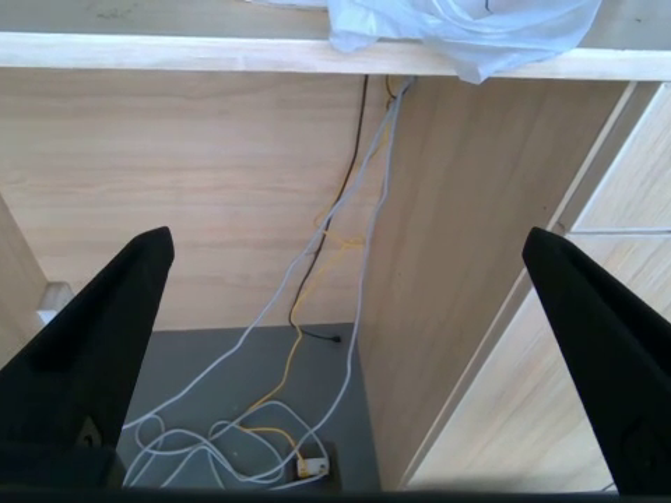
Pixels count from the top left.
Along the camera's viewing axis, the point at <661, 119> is 13 inches out.
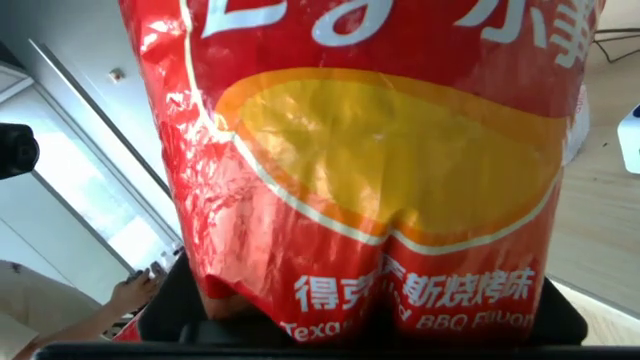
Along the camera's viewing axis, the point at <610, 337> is 11 inches out.
